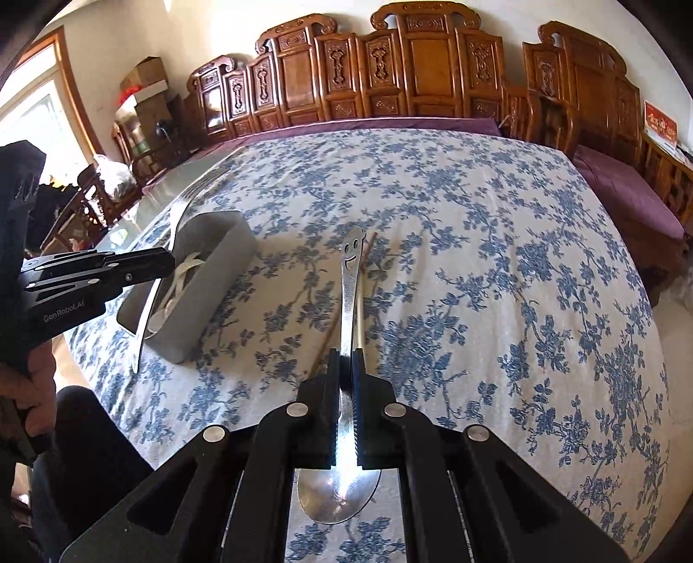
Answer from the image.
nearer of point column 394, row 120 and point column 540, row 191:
point column 540, row 191
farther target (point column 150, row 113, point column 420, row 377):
point column 150, row 113
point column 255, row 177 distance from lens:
53 centimetres
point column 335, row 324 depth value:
25 centimetres
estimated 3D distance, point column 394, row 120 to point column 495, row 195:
90 centimetres
